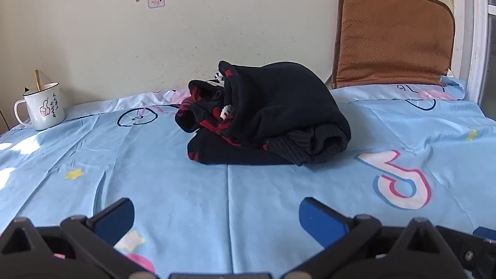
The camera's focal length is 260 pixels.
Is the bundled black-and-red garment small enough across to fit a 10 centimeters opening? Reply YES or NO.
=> NO.
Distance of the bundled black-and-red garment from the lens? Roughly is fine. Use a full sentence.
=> Seen from the camera, the bundled black-and-red garment lies at a depth of 29 centimeters.
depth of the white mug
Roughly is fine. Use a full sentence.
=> In this image, the depth of the white mug is roughly 46 centimeters.
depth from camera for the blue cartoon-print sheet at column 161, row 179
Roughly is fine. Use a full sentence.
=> From the viewpoint of this photo, the blue cartoon-print sheet is 29 centimeters away.
